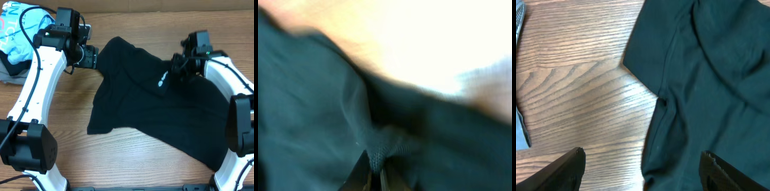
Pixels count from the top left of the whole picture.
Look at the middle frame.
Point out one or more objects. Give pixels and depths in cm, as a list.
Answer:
- black fabric (378, 151): 8.6 cm

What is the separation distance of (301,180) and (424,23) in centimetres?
23.9

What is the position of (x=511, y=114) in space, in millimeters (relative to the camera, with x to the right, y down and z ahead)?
(89, 13, 125)

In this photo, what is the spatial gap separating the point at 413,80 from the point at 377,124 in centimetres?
5.5

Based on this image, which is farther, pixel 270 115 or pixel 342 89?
pixel 270 115

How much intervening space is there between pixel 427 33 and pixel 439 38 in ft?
0.04

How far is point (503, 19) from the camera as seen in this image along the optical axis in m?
0.12

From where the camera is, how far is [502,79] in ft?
0.41

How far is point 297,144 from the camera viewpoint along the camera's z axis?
0.22m

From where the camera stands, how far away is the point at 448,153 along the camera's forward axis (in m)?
0.14

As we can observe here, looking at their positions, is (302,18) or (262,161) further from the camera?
(262,161)

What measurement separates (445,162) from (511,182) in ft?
0.15

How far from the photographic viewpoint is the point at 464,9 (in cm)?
13.1

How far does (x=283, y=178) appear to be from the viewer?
0.24 metres

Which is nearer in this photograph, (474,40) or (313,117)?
(474,40)

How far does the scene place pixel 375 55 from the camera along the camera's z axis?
0.537 feet

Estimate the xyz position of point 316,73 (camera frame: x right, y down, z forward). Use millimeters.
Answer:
(-78, -26, 192)

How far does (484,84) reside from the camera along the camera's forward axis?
0.427ft
